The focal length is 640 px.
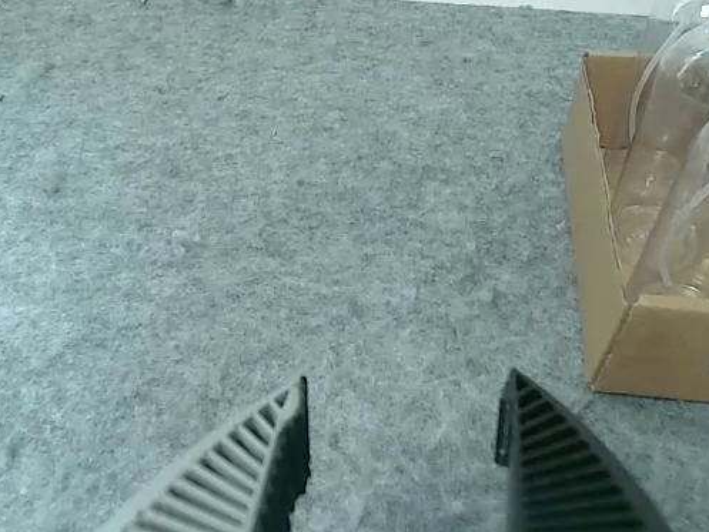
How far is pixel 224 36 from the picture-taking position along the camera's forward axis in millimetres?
377

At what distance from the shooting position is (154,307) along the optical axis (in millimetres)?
249

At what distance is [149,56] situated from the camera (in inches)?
14.35

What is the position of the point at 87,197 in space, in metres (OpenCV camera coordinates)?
(-0.117, -0.030, 0.290)

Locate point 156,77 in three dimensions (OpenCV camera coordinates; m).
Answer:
(-0.104, -0.099, 0.348)

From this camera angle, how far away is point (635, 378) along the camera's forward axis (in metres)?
0.205

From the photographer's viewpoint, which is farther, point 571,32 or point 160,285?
point 571,32

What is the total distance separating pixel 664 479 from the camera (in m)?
0.192

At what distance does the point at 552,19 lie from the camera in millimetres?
373

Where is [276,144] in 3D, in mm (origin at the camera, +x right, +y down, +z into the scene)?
(-36, -56, 304)

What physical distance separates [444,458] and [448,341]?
0.144 ft

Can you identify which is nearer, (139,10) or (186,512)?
(186,512)

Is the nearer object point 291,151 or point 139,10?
point 291,151

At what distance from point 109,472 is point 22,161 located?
0.172m

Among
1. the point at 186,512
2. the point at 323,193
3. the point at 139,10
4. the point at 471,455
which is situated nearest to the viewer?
the point at 186,512

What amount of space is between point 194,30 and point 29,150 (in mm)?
122

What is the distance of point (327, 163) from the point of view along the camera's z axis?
0.293 m

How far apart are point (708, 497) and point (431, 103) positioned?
0.208 meters

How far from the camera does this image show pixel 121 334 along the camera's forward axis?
0.242m

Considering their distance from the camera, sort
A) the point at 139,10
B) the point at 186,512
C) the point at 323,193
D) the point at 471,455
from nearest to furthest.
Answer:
1. the point at 186,512
2. the point at 471,455
3. the point at 323,193
4. the point at 139,10

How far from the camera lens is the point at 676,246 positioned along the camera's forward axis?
0.708 ft

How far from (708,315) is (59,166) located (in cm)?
27.5

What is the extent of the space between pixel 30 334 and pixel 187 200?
8.2 cm
